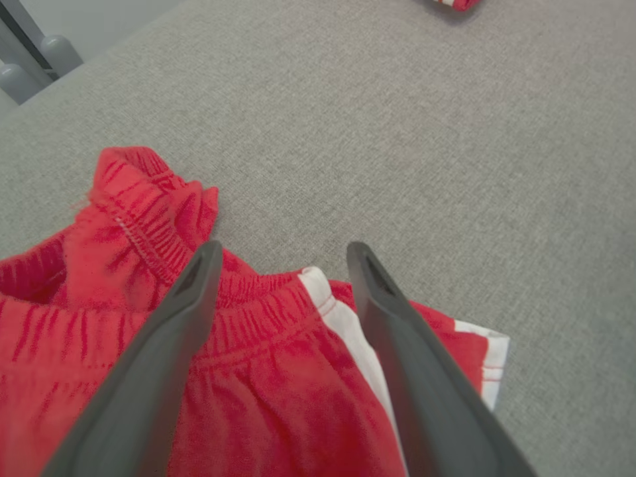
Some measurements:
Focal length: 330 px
Compare the depth of point x=510, y=278 and the elastic waistband at x=242, y=312; which is closer to the camera?
=> Pretty sure it's the elastic waistband at x=242, y=312.
What's the z-distance of point x=258, y=320 from the camera?
=> Its depth is about 110mm.
Depth ordering question: point x=265, y=165 in front of point x=181, y=77 relative to the camera? (Y/N)
=> Y
